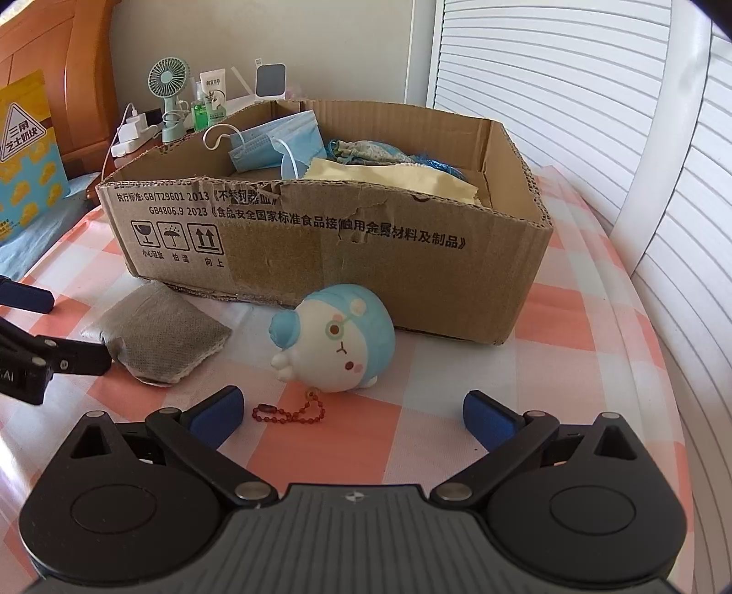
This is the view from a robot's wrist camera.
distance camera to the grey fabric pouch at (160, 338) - 0.158 m
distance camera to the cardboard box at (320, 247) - 0.153 m
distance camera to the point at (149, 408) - 0.141 m
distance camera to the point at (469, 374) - 0.162 m
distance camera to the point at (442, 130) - 0.316 m
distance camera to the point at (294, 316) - 0.133 m
